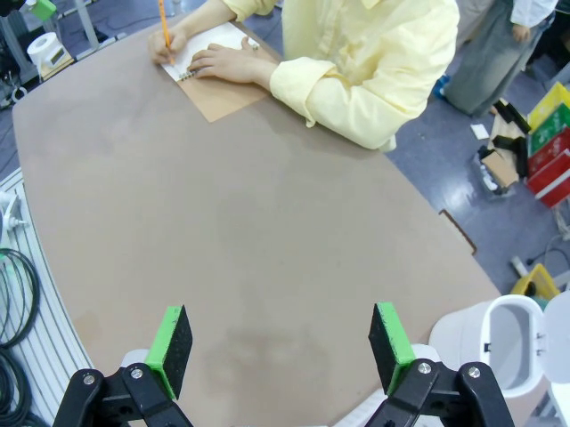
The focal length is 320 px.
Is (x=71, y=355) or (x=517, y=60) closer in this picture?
(x=71, y=355)

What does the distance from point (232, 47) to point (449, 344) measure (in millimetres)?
704

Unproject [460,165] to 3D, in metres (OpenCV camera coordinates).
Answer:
(1.070, -0.343, 1.749)

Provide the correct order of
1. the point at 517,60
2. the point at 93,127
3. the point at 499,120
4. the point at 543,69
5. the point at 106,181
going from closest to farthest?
the point at 106,181, the point at 93,127, the point at 517,60, the point at 499,120, the point at 543,69

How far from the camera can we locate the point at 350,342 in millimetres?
432

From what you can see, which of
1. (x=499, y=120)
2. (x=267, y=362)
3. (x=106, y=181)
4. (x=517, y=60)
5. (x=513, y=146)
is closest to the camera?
(x=267, y=362)

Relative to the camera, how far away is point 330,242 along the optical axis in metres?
0.490

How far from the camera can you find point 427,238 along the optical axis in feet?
1.671

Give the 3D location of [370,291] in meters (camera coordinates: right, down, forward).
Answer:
(0.127, 0.104, 0.465)

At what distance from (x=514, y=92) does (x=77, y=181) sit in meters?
3.130

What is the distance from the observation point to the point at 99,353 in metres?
0.386

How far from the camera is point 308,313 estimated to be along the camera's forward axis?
44.4cm

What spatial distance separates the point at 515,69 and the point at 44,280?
2288mm

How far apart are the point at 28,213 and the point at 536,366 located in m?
1.009

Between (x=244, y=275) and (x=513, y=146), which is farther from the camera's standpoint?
(x=513, y=146)

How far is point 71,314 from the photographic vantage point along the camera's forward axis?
0.402 metres

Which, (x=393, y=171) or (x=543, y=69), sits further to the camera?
(x=543, y=69)

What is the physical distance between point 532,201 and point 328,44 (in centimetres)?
194.4

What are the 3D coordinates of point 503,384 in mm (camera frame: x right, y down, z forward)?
(318, 237, 351)

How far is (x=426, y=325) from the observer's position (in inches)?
17.76

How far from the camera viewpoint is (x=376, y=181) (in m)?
0.542

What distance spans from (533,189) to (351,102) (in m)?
2.010

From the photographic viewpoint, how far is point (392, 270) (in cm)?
48.1
